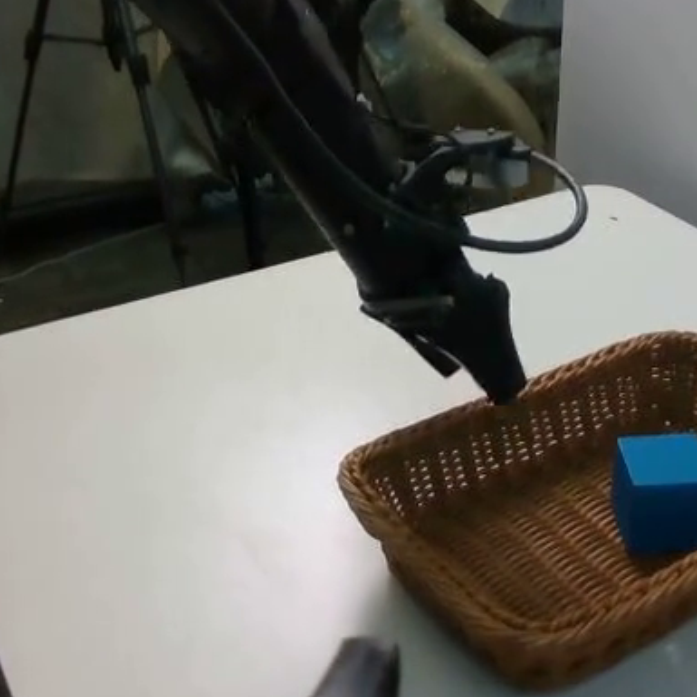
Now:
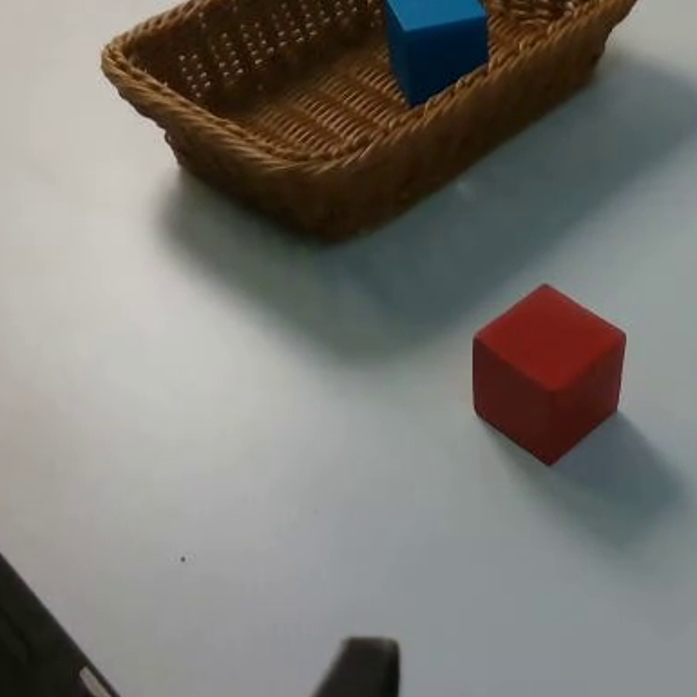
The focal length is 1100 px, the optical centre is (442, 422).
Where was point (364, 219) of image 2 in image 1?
[567, 675]
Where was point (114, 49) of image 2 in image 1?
[353, 463]
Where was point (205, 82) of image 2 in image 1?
[429, 493]
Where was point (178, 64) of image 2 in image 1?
[408, 475]
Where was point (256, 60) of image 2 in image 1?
[480, 475]
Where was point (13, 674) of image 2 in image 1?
out of view
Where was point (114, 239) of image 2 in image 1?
[315, 646]
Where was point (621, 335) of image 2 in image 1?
out of view
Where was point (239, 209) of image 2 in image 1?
[441, 631]
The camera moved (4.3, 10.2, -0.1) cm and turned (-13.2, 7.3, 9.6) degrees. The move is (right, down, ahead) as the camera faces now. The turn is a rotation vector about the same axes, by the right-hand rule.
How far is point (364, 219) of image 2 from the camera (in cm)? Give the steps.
Match in image 1: (567, 675)
Lens distortion: small
Corrected for the turn = (567, 675) rotated by (13.2, -7.3, -9.6) degrees = (443, 405)
Shift in y = 405 - 219 = 186 px
Pixels from centre = 405 - 422 = -17 px
Depth = (focal length * move down - pixels from centre * move ahead) / shift = (1100 * 10.2 - (-17) * (-0.1)) / 186 = (11220 - 1.7) / 186 = 11218.3 / 186 = 60.3 cm
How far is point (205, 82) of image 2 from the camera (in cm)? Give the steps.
Match in image 1: (429, 493)
Lens distortion: small
Corrected for the turn = (429, 493) rotated by (13.2, -7.3, -9.6) degrees = (278, 251)
Shift in y = 251 - 82 = 169 px
Pixels from centre = 251 - 422 = -171 px
Depth = (focal length * move down - pixels from centre * move ahead) / shift = (1100 * 10.2 - (-171) * (-0.1)) / 169 = (11220 - 17.1) / 169 = 11202.9 / 169 = 66.3 cm
